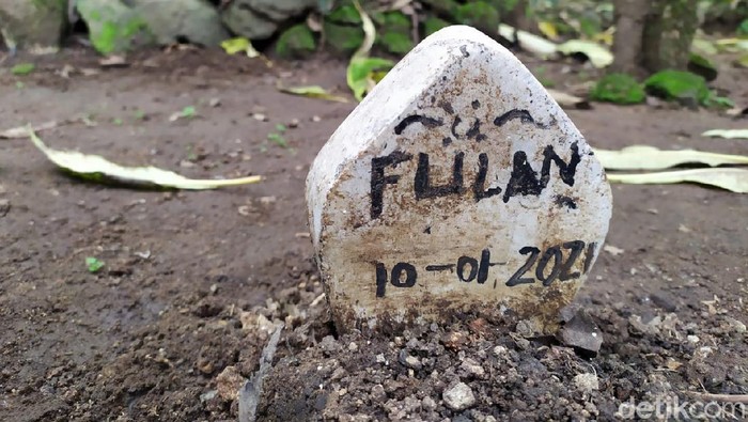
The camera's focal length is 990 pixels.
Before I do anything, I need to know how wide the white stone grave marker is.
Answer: Approximately 18.9 centimeters.
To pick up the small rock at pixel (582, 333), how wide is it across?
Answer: Approximately 2.7 centimeters.
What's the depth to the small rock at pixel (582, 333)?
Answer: Approximately 64.8 centimeters.
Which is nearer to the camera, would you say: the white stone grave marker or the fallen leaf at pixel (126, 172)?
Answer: The white stone grave marker.
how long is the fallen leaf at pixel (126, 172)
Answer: Approximately 21.9 centimeters.
